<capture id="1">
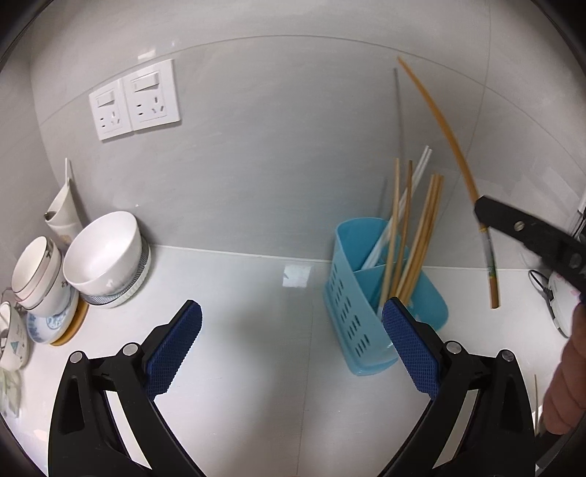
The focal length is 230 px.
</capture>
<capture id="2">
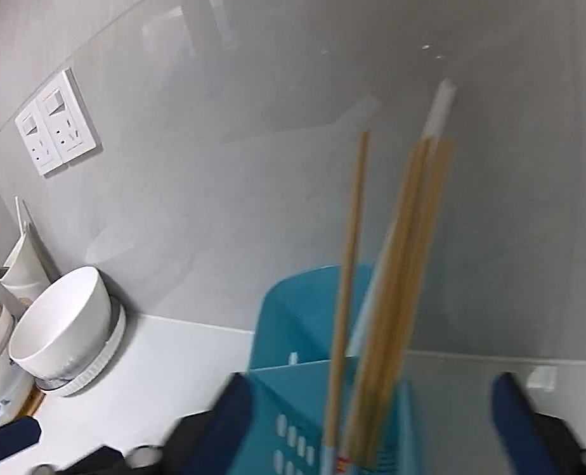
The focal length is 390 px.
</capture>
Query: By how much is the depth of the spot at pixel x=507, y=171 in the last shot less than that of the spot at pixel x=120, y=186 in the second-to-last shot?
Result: 11.6cm
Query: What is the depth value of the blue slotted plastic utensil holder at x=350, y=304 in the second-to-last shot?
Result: 23.4cm
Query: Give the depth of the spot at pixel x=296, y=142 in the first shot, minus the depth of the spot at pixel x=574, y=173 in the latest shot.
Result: 7.8cm
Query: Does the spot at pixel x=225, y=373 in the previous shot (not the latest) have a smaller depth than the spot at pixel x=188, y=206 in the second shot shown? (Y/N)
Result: Y
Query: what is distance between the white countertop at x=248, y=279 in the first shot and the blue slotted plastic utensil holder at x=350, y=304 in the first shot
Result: 19.0cm
